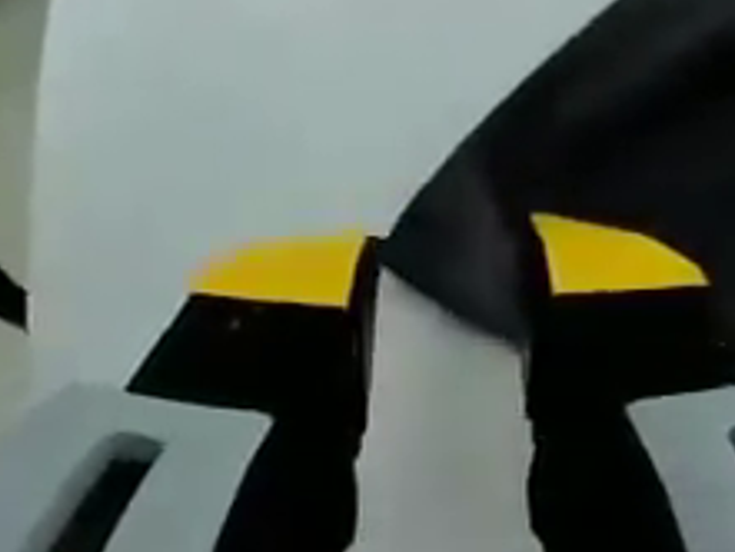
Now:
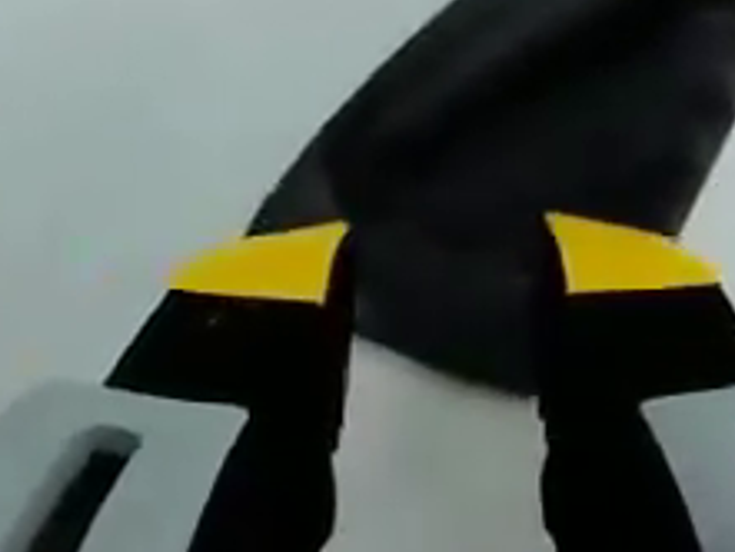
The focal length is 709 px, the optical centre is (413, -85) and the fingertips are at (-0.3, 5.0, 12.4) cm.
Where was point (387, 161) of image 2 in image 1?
[577, 146]
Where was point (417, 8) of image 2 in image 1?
[582, 1]
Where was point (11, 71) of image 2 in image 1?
[120, 50]
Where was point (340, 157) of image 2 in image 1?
[509, 144]
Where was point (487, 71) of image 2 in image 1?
[673, 64]
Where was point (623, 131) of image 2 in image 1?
out of view
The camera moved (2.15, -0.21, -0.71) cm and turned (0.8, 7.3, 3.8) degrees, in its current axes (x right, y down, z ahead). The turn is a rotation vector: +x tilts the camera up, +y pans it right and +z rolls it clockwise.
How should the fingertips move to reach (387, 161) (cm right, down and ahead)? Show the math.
Same point in image 1: (577, 146)
Lens distortion: too large to triangulate
Depth by eye: about 16.4 cm
Right of the camera: about -0.6 cm
Down from the camera: about 5.9 cm
Offset = (right, down, depth) - fingertips = (-0.6, 5.9, 16.4) - (-0.3, 5.0, 12.4) = (-0.3, 0.9, 4.0) cm
If I closed now, would that point be between the fingertips? no
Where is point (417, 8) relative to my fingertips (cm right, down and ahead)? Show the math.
Same point in image 1: (582, 1)
Lens distortion: small
With the camera's turn undone = (582, 1) rotated by (-0.8, -7.3, -3.8) degrees = (495, 1)
Shift in x = 495 - 417 = 78 px
Pixels from centre = 495 - 413 = 82 px
Depth = (focal length * move right - pixels from centre * move ahead) / shift = (709 * 2.15 - 82 * (-0.71)) / 78 = (1524.35 - (-58.22)) / 78 = 1582.57 / 78 = 20.3 cm
Right of the camera = (x - centre x) * depth / focal length = (417 - 413) * 20.3 / 709 = 0.1 cm
Down from the camera = (y - centre y) * depth / focal length = (8 - (-85)) * 20.3 / 709 = 2.7 cm
Offset = (right, down, depth) - fingertips = (0.1, 2.7, 20.3) - (-0.3, 5.0, 12.4) = (0.4, -2.3, 7.9) cm
If I closed now, would that point be between the fingertips? no
